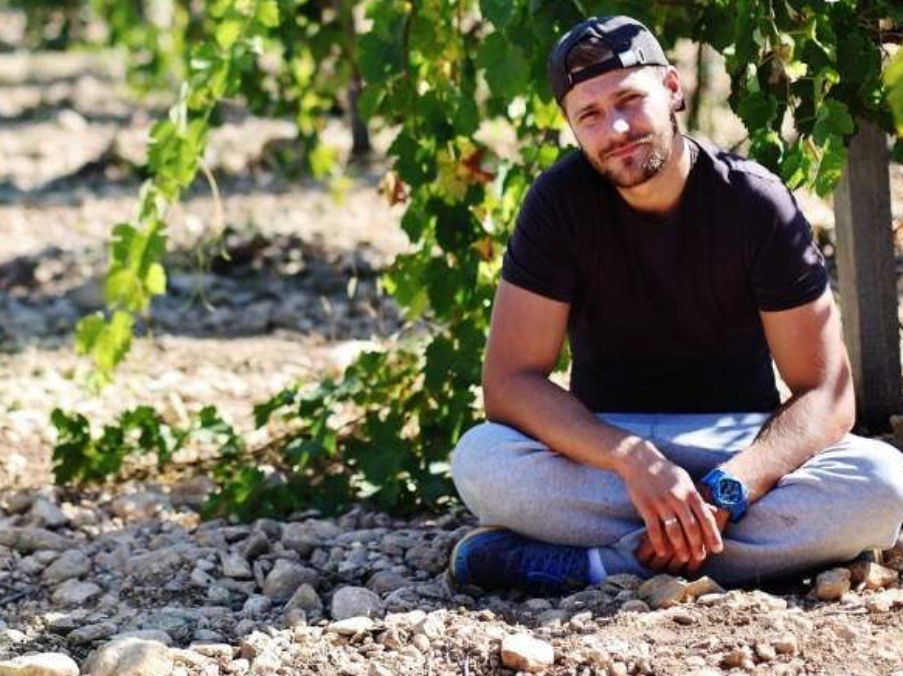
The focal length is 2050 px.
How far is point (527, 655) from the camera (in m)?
3.238
